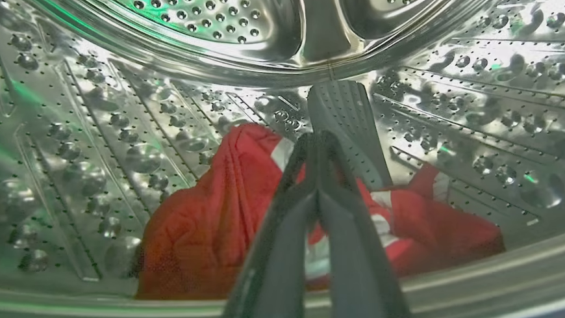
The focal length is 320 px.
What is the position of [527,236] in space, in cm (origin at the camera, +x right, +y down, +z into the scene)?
(12.9, 4.2, 15.7)

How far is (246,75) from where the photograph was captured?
0.969 feet

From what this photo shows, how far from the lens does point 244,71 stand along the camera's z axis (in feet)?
0.968

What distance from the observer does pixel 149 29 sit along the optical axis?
0.266 metres

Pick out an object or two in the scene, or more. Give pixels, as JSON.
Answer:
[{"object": "steel drum", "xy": [560, 60]}, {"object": "grey drum paddle", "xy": [342, 112]}]

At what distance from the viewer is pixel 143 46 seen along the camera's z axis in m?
0.267

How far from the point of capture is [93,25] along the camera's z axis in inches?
9.85

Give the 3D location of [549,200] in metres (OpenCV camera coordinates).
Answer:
(0.144, 0.024, 0.158)

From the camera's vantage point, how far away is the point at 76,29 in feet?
0.802

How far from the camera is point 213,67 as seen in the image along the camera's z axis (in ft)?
0.947

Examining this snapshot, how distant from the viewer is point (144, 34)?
0.874ft
